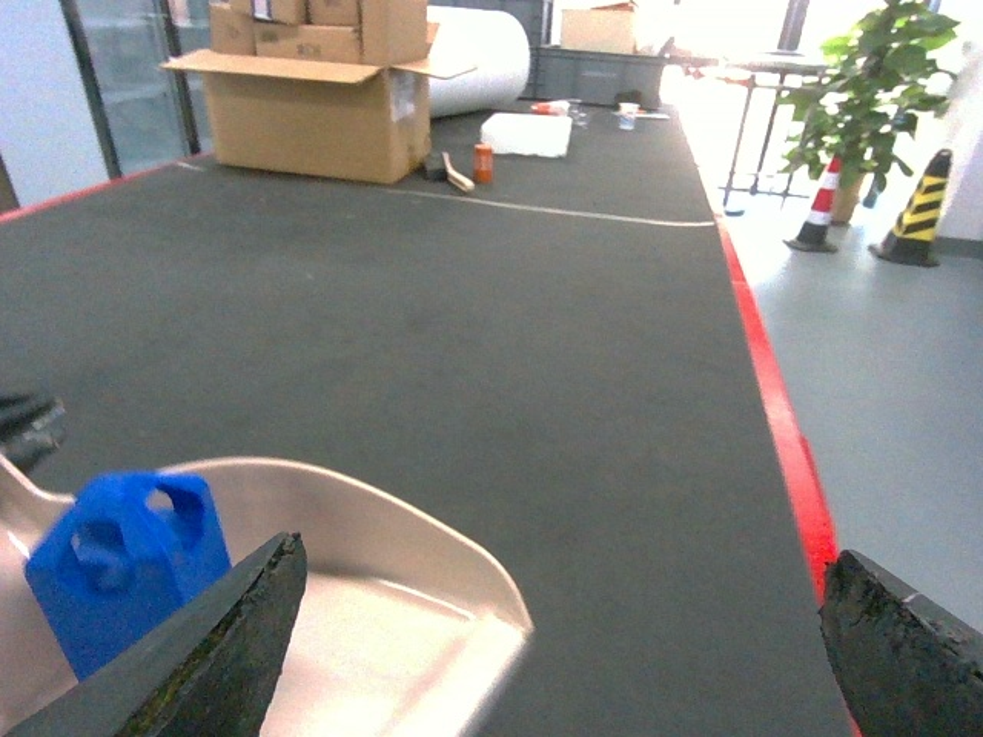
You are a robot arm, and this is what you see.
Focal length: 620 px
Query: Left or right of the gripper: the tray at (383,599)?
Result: left
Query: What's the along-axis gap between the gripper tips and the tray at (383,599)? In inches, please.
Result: 4.4
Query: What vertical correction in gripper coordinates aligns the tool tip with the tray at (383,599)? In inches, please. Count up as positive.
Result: -6.0
